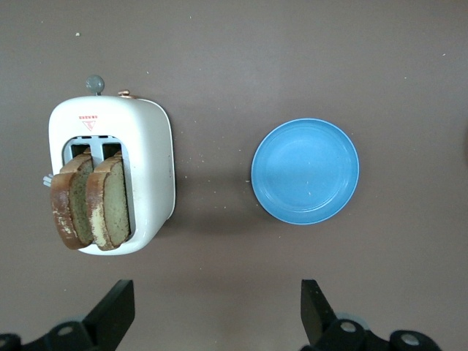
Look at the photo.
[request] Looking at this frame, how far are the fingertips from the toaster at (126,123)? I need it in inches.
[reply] 10.8 inches away.
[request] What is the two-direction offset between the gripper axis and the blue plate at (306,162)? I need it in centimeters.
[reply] It's 14.1 centimeters right and 5.9 centimeters up in the gripper's frame.
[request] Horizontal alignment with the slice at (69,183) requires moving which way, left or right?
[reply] Left, no doubt.
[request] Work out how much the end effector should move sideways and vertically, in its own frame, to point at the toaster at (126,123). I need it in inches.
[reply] The in-plane displacement from the gripper axis to the toaster at (126,123) amounts to 5.2 inches left and 4.5 inches up.
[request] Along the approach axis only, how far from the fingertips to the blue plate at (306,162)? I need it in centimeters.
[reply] About 37.6 centimeters, forward only.
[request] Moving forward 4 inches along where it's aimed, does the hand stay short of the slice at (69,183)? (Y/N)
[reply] Y
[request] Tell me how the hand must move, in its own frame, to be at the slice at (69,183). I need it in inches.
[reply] The hand-frame displacement from the fingertips to the slice at (69,183) is 7.1 inches left, 1.7 inches up and 6.3 inches forward.
